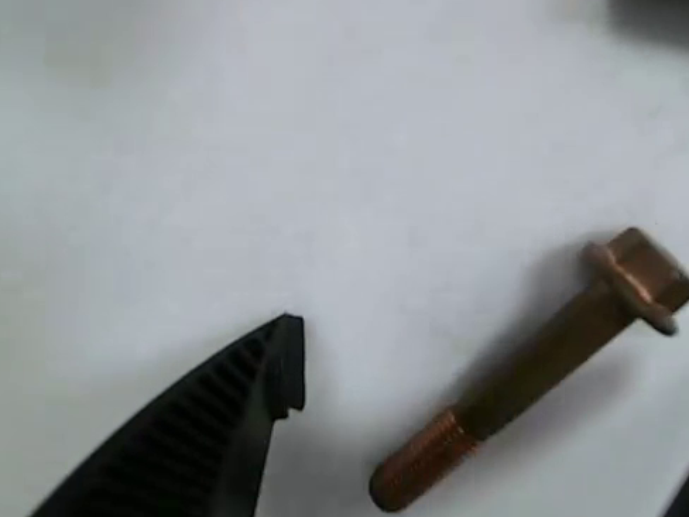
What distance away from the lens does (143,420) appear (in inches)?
3.90

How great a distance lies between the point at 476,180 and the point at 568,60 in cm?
2.4

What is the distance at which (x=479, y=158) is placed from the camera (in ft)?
0.357

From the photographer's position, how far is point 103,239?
0.116 m

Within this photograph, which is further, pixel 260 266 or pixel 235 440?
pixel 260 266

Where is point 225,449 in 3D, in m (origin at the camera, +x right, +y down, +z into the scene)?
(-0.018, 0.028, 0.095)

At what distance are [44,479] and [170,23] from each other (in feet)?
0.336

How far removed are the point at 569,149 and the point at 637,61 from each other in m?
0.017

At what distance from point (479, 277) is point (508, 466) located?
4.6 centimetres

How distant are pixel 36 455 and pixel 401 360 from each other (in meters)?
0.081

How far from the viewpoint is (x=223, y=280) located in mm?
119

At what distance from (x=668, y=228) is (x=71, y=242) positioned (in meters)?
0.108

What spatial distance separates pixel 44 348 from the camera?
12.5 centimetres

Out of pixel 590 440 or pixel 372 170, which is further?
pixel 590 440

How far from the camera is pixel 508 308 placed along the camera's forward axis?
12.1cm

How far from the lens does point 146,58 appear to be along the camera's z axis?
0.337 feet

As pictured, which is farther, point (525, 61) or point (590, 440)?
point (590, 440)

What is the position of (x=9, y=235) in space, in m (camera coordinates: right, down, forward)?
(-0.061, -0.004, 0.116)

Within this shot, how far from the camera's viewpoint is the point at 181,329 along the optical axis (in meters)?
0.123

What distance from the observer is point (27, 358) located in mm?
126

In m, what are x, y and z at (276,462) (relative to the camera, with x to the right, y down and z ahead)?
(-0.015, 0.044, 0.138)
